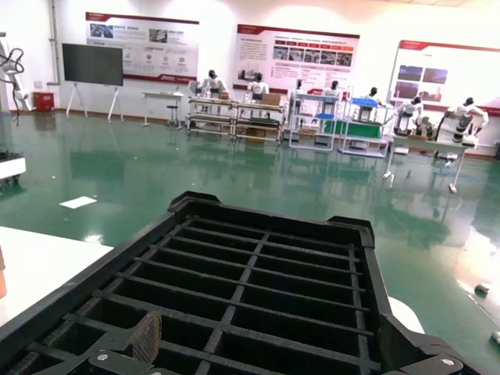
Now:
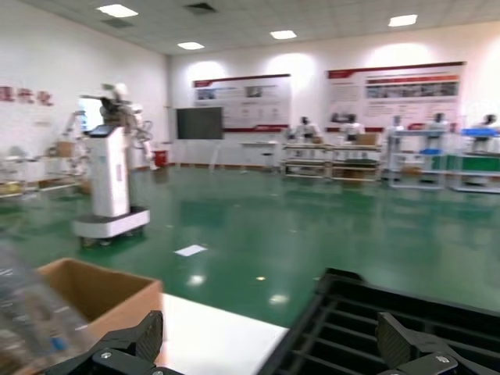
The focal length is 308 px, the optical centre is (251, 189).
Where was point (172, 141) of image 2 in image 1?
[59, 82]
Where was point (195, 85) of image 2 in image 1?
[88, 18]
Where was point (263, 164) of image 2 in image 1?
[168, 117]
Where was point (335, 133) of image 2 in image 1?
[242, 91]
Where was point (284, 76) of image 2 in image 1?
[193, 24]
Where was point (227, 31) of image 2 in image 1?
out of view
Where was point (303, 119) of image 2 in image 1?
[210, 72]
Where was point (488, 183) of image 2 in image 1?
[367, 148]
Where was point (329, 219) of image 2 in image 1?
[229, 174]
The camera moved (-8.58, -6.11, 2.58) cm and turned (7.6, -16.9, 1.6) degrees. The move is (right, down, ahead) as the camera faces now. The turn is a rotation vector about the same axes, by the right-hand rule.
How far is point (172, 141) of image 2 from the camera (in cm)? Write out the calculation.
Same point in image 1: (59, 82)
Lens distortion: small
Without the rotation = (59, 82) rotated by (-7.6, 16.9, -1.6) degrees = (170, 139)
Shift in x = 170 − 172 = -2 px, too small to triangulate
Depth by eye ≈ 802.4 cm
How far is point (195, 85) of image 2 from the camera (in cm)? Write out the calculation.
Same point in image 1: (88, 18)
Lens distortion: small
Without the rotation = (88, 18) rotated by (-7.6, 16.9, -1.6) degrees = (194, 84)
Shift in x = 194 − 195 = -1 px, too small to triangulate
Depth by eye ≈ 781.8 cm
